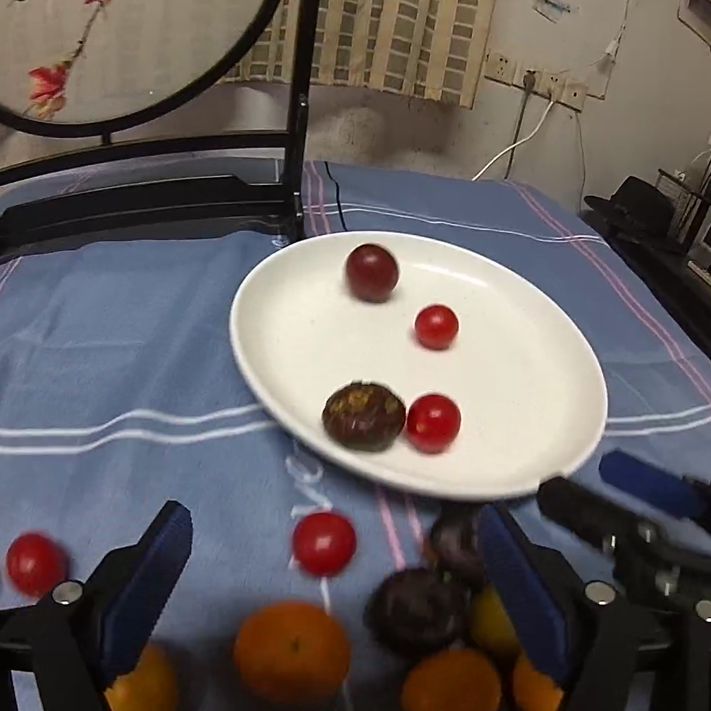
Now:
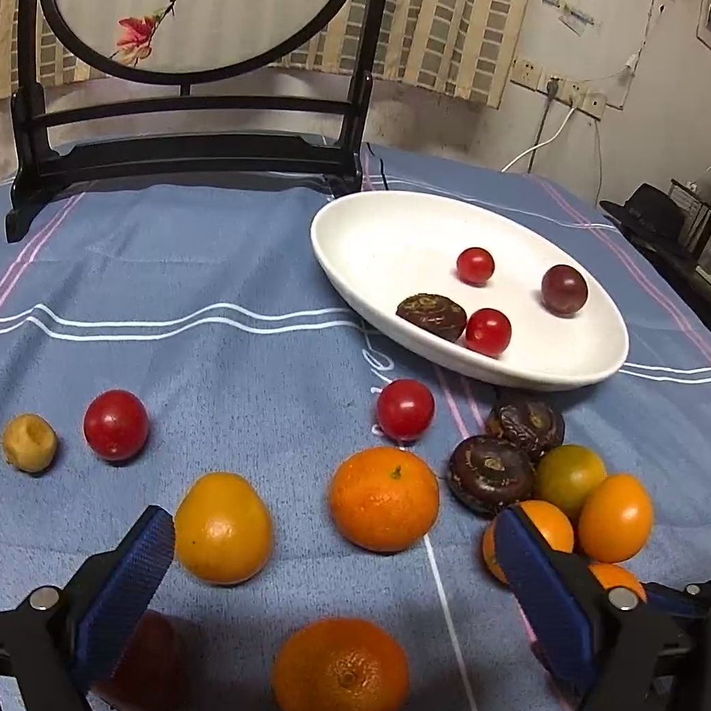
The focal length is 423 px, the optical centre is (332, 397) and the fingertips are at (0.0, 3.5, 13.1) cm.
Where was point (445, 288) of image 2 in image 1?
[387, 367]
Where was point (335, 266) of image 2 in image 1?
[252, 359]
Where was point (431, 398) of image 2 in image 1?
[352, 531]
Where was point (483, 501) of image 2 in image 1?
[403, 651]
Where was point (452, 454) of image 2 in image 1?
[374, 594]
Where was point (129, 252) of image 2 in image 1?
[55, 337]
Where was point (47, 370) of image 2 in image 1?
out of view
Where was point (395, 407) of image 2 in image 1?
[311, 545]
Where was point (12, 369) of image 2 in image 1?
out of view
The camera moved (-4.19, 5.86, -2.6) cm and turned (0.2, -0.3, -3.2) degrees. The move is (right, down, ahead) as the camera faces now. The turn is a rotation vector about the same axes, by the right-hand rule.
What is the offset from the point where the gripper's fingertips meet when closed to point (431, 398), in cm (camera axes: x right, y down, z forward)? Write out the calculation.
Same point in image 1: (352, 531)
Lens distortion: small
Without the rotation = (352, 531) rotated by (-0.2, 0.3, 3.2) degrees = (347, 534)
Shift in y = 534 − 398 = 136 px
Pixels from centre = 534 − 397 = 137 px
Depth = (focal length × move down − pixels from centre × move ahead) / shift = (423 × 5.86 − 137 × (-2.6)) / 136 = (2478.78 − (-356.2)) / 136 = 2834.98 / 136 = 20.8 cm
Right of the camera = (x − centre x) × depth / focal length = (431 − 332) × 20.8 / 423 = 4.9 cm
Down from the camera = (y − centre y) × depth / focal length = (398 − 397) × 20.8 / 423 = 0.0 cm
From the fingertips = (right, down, depth) − fingertips = (4.9, 0.0, 20.8) − (0.0, 3.5, 13.1) = (4.9, -3.5, 7.7) cm
Between the fingers? no
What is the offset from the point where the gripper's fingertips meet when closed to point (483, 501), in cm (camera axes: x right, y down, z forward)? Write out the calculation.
Same point in image 1: (403, 651)
Lens distortion: too large to triangulate
Depth ≈ 17.2 cm
Right of the camera ≈ 6.6 cm
Down from the camera ≈ 4.6 cm
From the fingertips = (right, down, depth) − fingertips = (6.6, 4.6, 17.2) − (0.0, 3.5, 13.1) = (6.6, 1.1, 4.1) cm
Between the fingers? no
